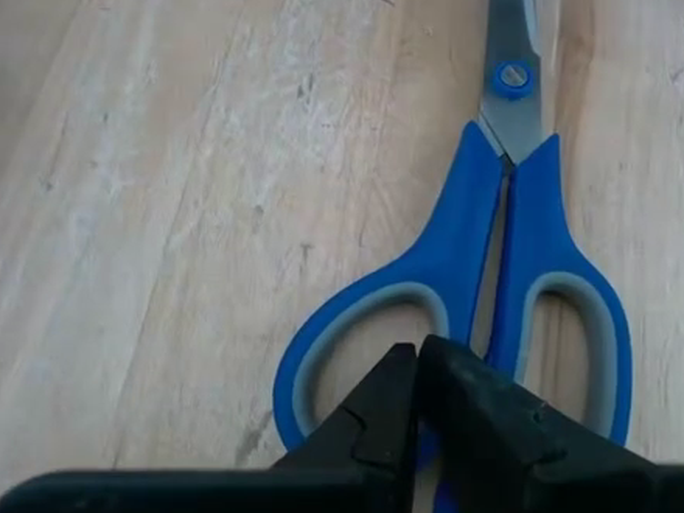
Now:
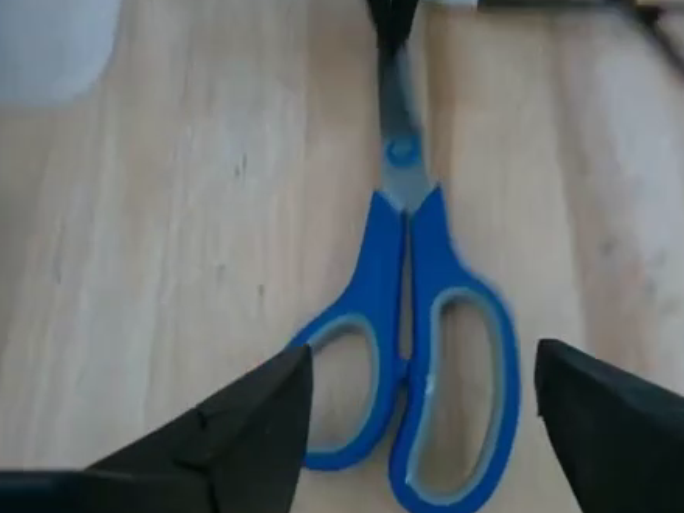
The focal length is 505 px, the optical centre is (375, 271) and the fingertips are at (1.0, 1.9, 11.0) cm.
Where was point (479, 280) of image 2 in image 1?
[597, 268]
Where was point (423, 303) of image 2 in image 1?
[515, 282]
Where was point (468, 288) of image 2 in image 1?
[581, 277]
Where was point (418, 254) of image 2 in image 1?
[517, 217]
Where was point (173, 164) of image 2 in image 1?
[218, 71]
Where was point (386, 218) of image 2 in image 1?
[480, 156]
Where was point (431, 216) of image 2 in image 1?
[541, 169]
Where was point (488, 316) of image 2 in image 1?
[603, 318]
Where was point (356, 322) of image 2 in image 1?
[420, 292]
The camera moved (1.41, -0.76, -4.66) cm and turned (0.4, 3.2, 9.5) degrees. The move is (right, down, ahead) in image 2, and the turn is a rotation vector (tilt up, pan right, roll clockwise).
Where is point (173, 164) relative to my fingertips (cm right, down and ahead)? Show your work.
In image 1: (218, 71)
Lens distortion: small
Corrected for the turn = (218, 71) rotated by (-0.4, -3.2, -9.5) degrees = (156, 102)
Shift in y = 102 - 164 = -62 px
Pixels from centre = 102 - 271 = -169 px
Depth = (focal length * move down - pixels from centre * move ahead) / shift = (505 * (-0.76) - (-169) * (-4.66)) / (-62) = (-383.8 - 787.54) / (-62) = -1171.34 / (-62) = 18.9 cm
Right of the camera = (x - centre x) * depth / focal length = (173 - 375) * 18.9 / 505 = -7.6 cm
Down from the camera = (y - centre y) * depth / focal length = (164 - 271) * 18.9 / 505 = -4.0 cm
From the fingertips = (right, down, depth) - fingertips = (-7.6, -4.0, 18.9) - (1.0, 1.9, 11.0) = (-8.6, -5.9, 7.9) cm
Between the fingers? no
